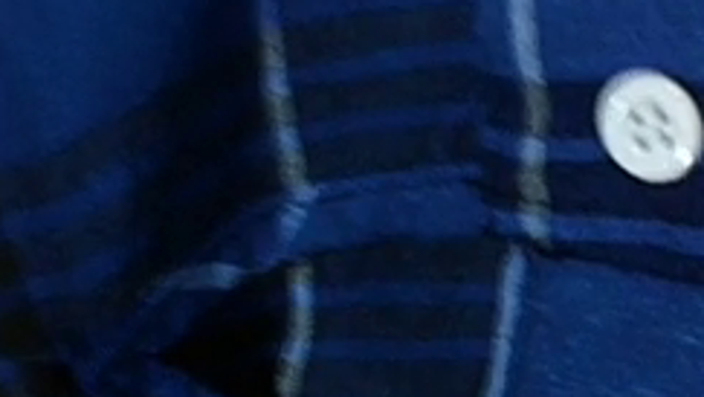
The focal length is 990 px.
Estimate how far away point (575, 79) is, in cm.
11.7
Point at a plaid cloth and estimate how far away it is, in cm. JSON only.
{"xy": [65, 250], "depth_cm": 12.4}
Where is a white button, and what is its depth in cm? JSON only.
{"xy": [650, 123], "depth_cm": 11.2}
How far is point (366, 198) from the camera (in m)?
0.141
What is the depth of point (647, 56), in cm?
10.9
